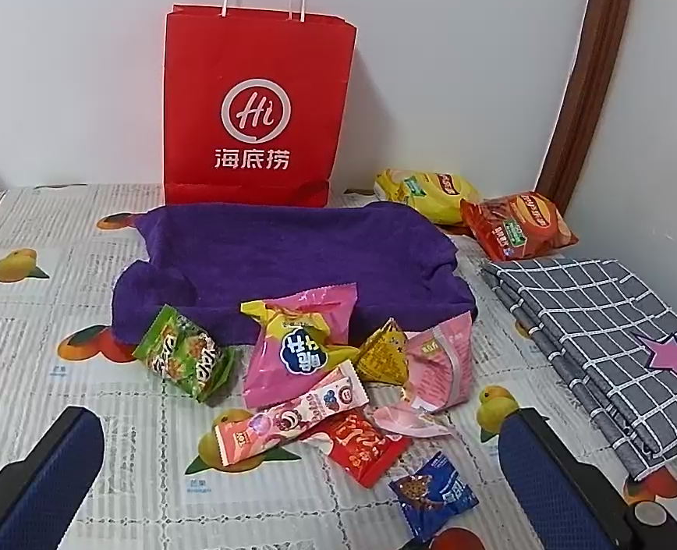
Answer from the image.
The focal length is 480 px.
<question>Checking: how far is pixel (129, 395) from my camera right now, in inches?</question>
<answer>roughly 14.3 inches</answer>
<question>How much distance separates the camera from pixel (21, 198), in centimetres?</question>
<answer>roughly 58.6 centimetres</answer>
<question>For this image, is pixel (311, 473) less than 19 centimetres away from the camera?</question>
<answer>no</answer>
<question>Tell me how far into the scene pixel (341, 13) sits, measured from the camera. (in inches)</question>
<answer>roughly 24.0 inches</answer>
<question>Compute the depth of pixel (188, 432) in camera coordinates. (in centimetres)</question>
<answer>roughly 35.0 centimetres</answer>
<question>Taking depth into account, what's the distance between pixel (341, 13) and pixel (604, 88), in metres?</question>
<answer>roughly 0.494 metres</answer>
